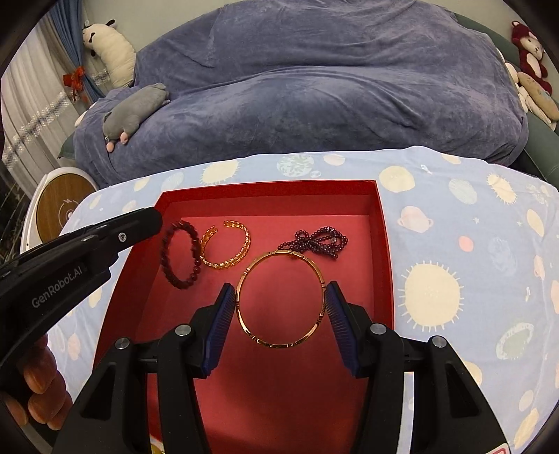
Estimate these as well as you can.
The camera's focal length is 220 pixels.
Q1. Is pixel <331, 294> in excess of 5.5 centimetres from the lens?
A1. yes

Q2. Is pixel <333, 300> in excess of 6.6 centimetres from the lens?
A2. yes

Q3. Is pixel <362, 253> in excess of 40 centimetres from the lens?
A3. no

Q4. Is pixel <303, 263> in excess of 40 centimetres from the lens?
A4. no

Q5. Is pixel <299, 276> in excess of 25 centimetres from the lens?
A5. no

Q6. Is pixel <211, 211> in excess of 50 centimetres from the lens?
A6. no

